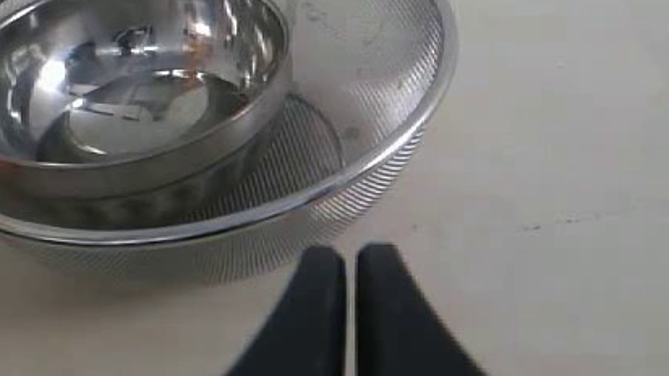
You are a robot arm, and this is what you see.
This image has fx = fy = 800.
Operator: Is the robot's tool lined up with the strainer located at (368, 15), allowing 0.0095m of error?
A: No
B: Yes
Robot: A: No
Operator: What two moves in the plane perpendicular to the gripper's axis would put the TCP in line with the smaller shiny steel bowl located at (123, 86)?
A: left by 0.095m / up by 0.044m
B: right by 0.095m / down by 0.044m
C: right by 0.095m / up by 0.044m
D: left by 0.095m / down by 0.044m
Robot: D: left by 0.095m / down by 0.044m
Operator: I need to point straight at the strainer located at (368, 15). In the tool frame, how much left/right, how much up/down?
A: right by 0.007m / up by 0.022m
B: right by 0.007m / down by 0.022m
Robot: B: right by 0.007m / down by 0.022m
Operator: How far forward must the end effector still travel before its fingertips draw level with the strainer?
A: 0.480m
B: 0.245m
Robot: B: 0.245m
